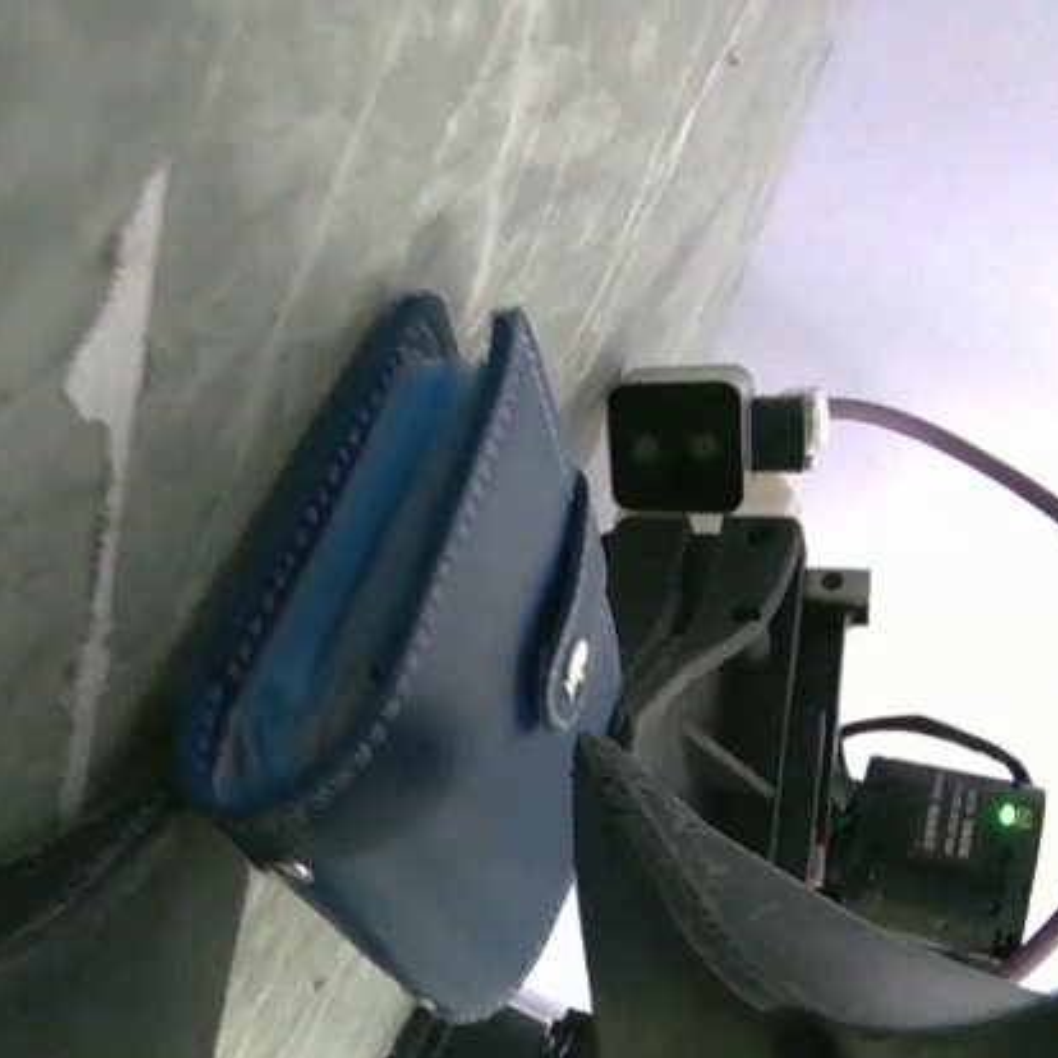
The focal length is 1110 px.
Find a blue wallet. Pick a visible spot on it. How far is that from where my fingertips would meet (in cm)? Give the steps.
Where the fingertips would meet: pixel (409, 750), depth ~ 14.9 cm
Blue wallet: pixel (407, 678), depth ~ 12.8 cm
Ahead = object depth - fingertip depth = 12.8 - 14.9 = -2.1 cm
Right of the fingertips ~ 0.1 cm
Down from the fingertips ~ -1.1 cm
Total distance = sqrt(ahead**2 + right**2 + down**2) = sqrt((-2.1)**2 + 0.1**2 + (-1.1)**2) = 2.4 cm
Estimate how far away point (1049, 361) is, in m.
0.647
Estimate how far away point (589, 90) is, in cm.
18.6
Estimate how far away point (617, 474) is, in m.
0.343
